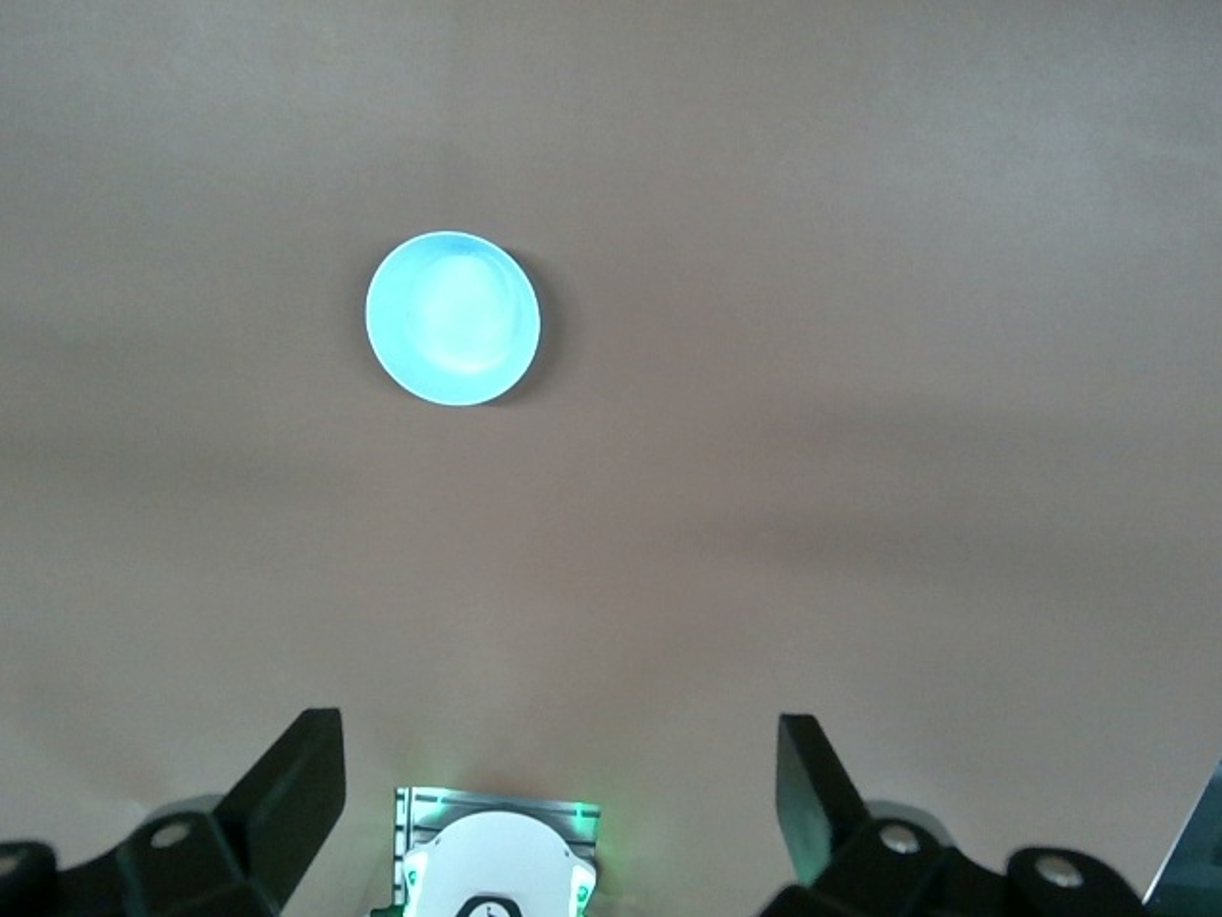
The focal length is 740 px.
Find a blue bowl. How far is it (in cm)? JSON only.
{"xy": [451, 306], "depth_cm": 54.7}
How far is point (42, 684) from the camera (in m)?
0.657
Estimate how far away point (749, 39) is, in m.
0.491
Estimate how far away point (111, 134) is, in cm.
50.8
